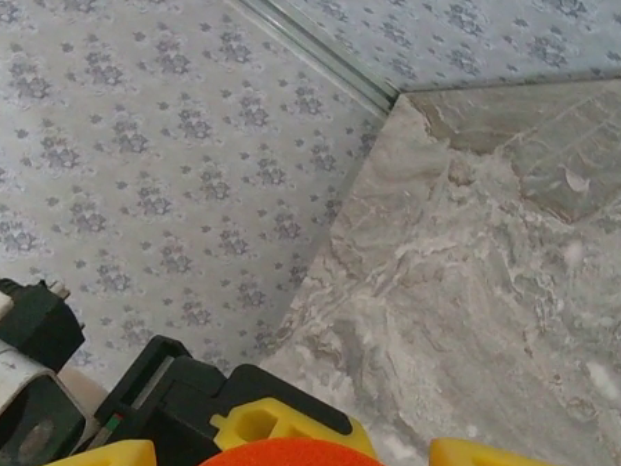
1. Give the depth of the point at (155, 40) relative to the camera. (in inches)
Approximately 26.9 inches.
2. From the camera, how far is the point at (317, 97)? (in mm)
Approximately 801 millimetres.
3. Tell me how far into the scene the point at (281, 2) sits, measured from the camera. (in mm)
Approximately 717 millimetres.
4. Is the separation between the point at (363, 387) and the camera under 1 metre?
Yes.
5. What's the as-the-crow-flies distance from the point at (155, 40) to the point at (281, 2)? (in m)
Approximately 0.171 metres.
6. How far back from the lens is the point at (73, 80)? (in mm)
Approximately 650 millimetres.
